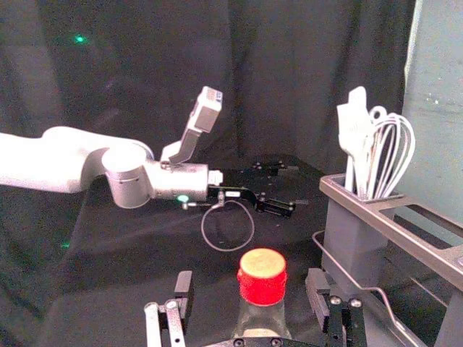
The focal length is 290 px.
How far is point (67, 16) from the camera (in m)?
0.67
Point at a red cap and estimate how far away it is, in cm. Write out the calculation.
Location: (262, 276)
Opposite edges: (262, 249), (262, 305)
Apparent size = 305 - 249 = 56 px
Physical size ≈ 3.5 cm
Depth = focal length * physical size / apparent size = 290 * 3.5 / 56 = 18.1 cm
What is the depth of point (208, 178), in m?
0.43
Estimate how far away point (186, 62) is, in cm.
75.6
